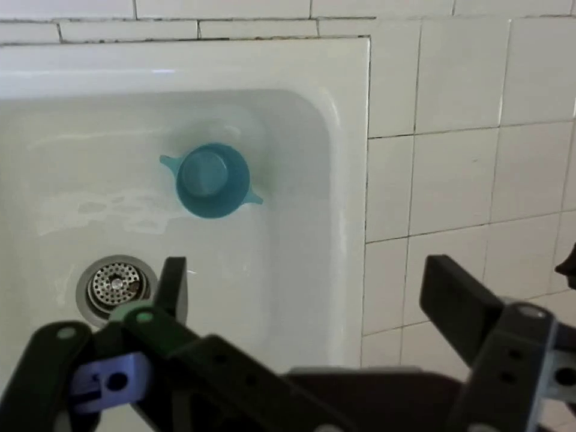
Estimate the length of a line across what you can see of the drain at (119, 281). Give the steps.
Actual span ≈ 10.9 cm
Edges: (78, 305), (147, 265)
Span in the image = √((147 − 78)² + (305 − 265)²) = 80 px
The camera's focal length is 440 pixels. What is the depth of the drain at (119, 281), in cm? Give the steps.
Depth = focal length × actual span ÷ span in the image = 440 × 10.9 ÷ 80 = 60.0 cm
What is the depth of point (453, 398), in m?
0.09
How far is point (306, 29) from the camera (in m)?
0.41
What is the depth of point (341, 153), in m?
0.45
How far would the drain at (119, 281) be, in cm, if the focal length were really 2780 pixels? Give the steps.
Depth = focal length × actual span ÷ span in the image = 2780 × 10.9 ÷ 80 = 378.8 cm
